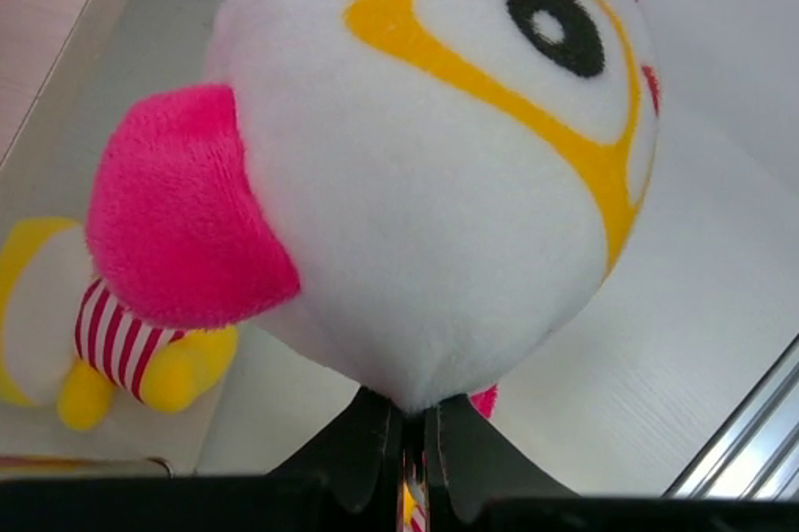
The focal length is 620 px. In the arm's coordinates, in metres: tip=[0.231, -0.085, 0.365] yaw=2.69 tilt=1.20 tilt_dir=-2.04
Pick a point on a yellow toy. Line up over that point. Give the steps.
Yellow toy: pixel (47, 338)
Going straight down, the gripper lands at: (413, 371)
Offset right in the picture ≈ -0.213 m
Offset up in the picture ≈ 0.062 m
Picture right, in the arm's axes = (cos(yaw), sin(yaw)) = (cos(2.69), sin(2.69)) = (-0.900, 0.436)
Picture up, in the arm's axes = (-sin(yaw), cos(yaw)) = (-0.436, -0.900)
Move = offset right × picture right + offset up × picture up = -0.213 × (-0.900, 0.436) + 0.062 × (-0.436, -0.900) = (0.165, -0.149) m
Goal = tip + move = (0.231, -0.085) + (0.165, -0.149) = (0.396, -0.234) m
Length of the move = √(0.165² + (-0.149)²) = 0.222 m
Lined up already (within 0.02 m)? 0.222 ≥ 0.02, so no
